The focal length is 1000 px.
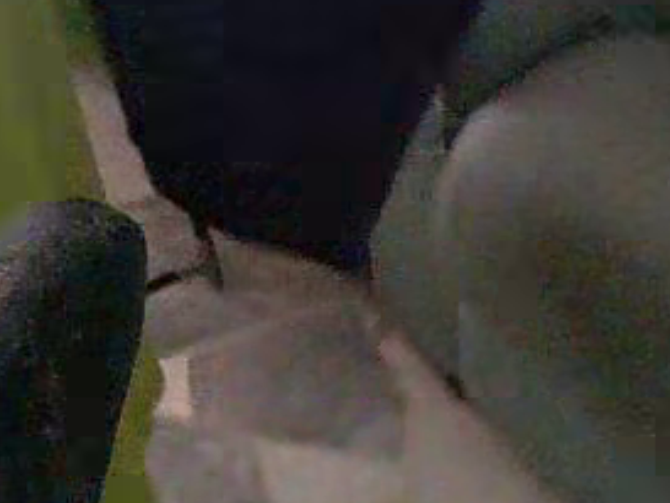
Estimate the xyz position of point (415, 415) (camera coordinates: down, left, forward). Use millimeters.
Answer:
(177, -89, 1088)

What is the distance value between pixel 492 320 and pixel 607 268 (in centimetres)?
16.5

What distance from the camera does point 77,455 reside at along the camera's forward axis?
8.3 centimetres

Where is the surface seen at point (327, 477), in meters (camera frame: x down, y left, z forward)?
(0.229, 0.006, 1.033)

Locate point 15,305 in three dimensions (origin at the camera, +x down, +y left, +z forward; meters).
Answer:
(0.004, 0.023, 0.074)

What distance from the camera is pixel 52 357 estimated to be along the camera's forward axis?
0.08m

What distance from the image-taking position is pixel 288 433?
1.07 metres

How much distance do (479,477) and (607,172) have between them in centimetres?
43.7

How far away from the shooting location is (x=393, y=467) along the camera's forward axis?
1.04m

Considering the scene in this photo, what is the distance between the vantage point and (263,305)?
1.22 metres

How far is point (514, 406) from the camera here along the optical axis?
92.9 centimetres

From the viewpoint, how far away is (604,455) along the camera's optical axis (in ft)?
2.73

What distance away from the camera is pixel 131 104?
2.209 ft

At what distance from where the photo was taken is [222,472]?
1038 mm
